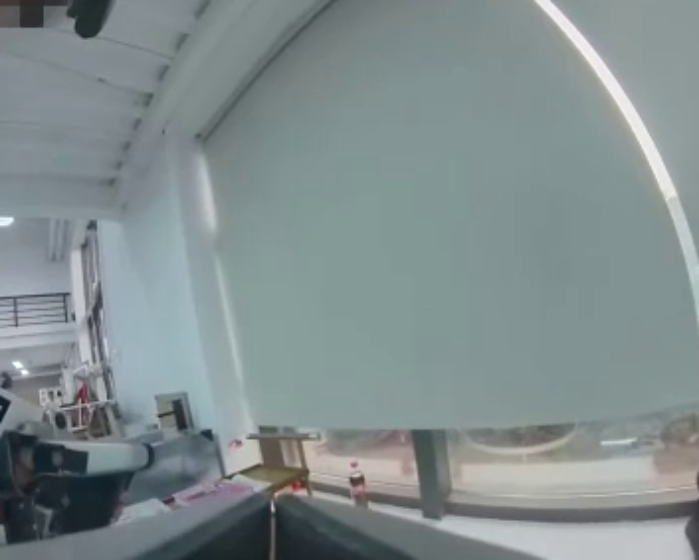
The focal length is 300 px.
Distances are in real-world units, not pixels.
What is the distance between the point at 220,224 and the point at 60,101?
1321 mm

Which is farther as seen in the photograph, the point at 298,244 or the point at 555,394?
the point at 298,244

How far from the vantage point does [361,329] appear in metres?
1.053

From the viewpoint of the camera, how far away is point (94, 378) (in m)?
3.813

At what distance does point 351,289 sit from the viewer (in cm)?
108.7

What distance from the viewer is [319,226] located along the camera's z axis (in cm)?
118.4

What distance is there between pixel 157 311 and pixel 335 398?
52.04 inches

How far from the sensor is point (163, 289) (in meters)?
1.581

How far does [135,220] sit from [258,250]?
52.16 inches

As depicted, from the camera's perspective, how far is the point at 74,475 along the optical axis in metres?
0.151

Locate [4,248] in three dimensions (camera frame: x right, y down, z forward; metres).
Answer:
(-7.032, -1.173, 3.851)

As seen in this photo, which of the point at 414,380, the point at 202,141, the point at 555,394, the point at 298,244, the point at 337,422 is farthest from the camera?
the point at 202,141

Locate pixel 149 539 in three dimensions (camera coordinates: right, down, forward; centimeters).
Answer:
(-4.9, 6.5, 4.6)

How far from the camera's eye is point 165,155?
161.9cm

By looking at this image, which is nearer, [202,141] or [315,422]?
[315,422]

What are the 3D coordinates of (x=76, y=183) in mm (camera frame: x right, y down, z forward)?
(-2120, -928, 1818)

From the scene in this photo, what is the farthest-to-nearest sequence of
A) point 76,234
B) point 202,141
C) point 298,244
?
point 76,234
point 202,141
point 298,244

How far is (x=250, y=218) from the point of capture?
143.3 centimetres

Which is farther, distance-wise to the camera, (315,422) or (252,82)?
(252,82)

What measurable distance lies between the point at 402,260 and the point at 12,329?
7355 millimetres

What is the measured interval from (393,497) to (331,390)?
1.655ft

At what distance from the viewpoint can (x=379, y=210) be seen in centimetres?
104.1

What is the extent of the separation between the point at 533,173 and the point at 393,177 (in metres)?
0.422
